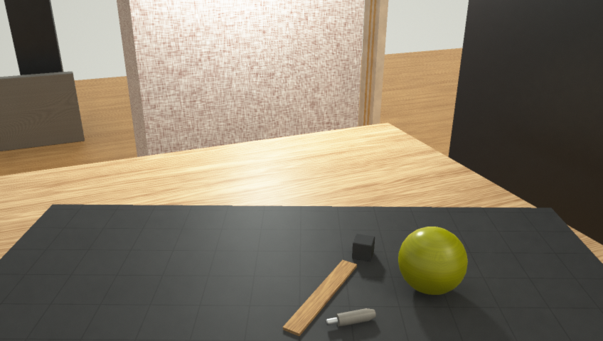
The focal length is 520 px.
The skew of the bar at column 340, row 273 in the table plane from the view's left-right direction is 60 degrees.
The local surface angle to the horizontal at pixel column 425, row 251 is 47 degrees.
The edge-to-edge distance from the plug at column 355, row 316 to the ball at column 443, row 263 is 0.047 meters.
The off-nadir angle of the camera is 66 degrees.
